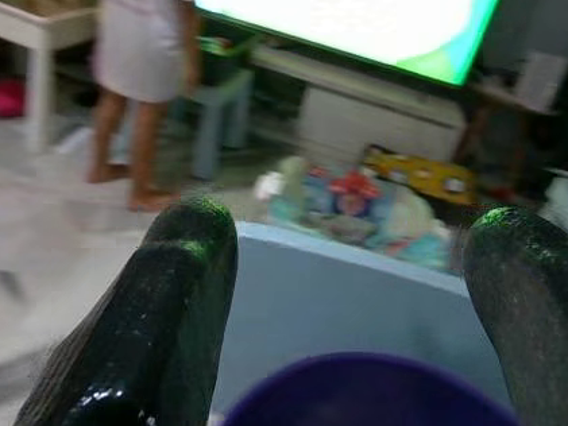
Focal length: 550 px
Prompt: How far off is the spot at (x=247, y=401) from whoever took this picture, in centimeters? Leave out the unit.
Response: 38.7

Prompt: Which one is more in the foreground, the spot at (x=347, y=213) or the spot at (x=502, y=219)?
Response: spot at (x=502, y=219)

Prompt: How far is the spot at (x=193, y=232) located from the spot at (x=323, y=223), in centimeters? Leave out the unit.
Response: 133.4

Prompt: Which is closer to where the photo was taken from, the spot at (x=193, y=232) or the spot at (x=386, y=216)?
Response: spot at (x=193, y=232)

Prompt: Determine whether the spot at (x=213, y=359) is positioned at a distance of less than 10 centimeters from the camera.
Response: yes

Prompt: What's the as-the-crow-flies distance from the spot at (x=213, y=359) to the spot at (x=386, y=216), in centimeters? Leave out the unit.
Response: 142.1

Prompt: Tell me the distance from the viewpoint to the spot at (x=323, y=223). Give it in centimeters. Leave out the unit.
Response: 141.3

